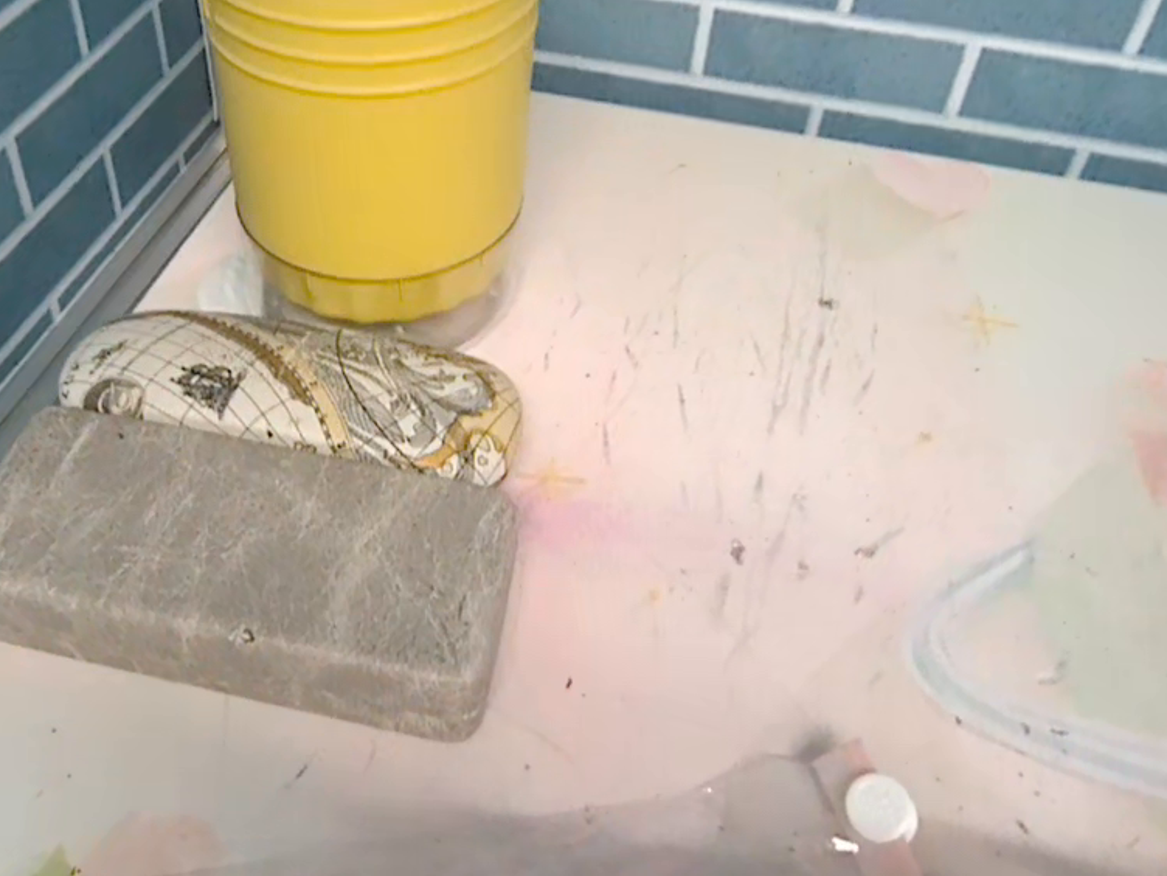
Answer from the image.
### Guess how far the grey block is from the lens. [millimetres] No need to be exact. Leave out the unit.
290

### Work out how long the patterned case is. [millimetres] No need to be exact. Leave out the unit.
153

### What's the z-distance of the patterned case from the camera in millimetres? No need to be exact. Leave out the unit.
340

